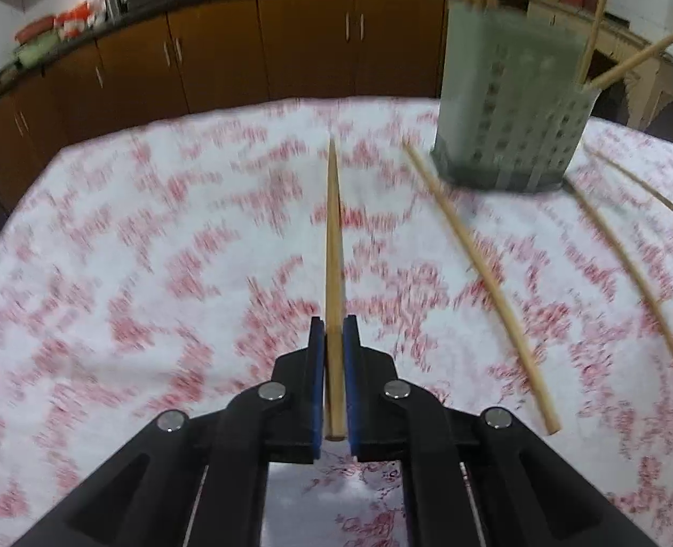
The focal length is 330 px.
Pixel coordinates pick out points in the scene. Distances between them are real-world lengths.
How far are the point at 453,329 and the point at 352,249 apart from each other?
0.270 ft

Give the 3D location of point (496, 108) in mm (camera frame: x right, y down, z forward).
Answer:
(115, -114, 191)

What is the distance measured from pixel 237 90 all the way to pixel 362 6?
643mm

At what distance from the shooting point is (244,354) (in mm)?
170

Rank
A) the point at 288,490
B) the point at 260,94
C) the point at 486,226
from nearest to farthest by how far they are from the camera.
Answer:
the point at 288,490
the point at 486,226
the point at 260,94

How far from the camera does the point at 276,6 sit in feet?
3.08

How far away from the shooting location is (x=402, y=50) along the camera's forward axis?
1.13 metres

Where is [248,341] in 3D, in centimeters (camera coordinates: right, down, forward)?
(-4.8, 3.8, 17.5)

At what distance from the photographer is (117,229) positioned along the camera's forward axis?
0.23m

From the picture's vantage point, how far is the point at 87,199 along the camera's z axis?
0.26 metres

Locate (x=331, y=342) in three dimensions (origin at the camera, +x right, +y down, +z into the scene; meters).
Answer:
(-0.002, 0.025, 0.118)

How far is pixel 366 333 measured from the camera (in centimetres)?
17.8

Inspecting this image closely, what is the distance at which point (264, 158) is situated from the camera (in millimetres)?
280

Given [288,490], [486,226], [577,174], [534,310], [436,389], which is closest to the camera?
[288,490]

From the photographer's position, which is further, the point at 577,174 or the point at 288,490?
the point at 577,174

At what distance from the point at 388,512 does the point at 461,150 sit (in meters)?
0.24

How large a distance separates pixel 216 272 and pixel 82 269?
0.409 feet

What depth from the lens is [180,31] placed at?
946 millimetres

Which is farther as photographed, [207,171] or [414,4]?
[414,4]

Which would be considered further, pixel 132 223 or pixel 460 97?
pixel 132 223

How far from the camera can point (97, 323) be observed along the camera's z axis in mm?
177

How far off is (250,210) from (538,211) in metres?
0.23

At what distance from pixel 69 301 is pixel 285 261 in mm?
174
